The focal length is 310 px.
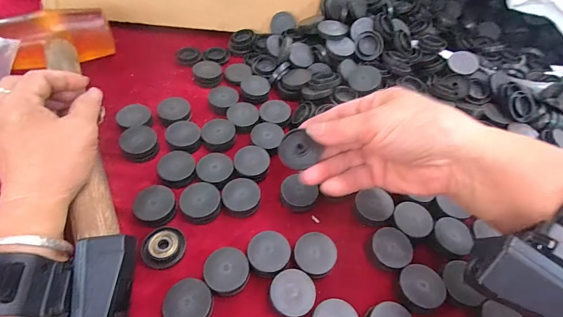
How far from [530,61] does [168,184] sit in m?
0.472

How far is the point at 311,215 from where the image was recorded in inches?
10.93

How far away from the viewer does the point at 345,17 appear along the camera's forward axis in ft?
1.233

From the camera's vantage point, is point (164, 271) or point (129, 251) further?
point (164, 271)

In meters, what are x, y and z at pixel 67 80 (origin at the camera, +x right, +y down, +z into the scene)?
(-0.179, -0.065, 0.263)

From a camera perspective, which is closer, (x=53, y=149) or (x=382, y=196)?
(x=53, y=149)

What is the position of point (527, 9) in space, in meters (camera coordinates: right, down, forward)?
(0.301, -0.183, 0.386)

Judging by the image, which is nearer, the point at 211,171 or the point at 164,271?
the point at 164,271

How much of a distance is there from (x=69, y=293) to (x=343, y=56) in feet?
1.076

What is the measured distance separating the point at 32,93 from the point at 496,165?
0.315m

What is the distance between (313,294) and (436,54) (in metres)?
0.322

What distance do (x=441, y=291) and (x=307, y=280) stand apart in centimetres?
9.8

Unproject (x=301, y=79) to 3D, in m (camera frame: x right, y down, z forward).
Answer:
(0.022, -0.088, 0.351)

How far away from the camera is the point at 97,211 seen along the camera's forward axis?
23.6 centimetres

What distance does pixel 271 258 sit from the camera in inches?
9.46

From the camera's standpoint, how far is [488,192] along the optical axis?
187mm

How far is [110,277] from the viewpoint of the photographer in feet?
0.656

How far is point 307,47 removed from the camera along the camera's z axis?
0.374m

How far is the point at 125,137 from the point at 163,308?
0.513 feet

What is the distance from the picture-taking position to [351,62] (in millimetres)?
357

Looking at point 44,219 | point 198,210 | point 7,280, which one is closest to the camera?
point 7,280

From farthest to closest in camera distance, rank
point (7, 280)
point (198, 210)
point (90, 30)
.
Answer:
point (90, 30) → point (198, 210) → point (7, 280)

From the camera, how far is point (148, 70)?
1.226 feet
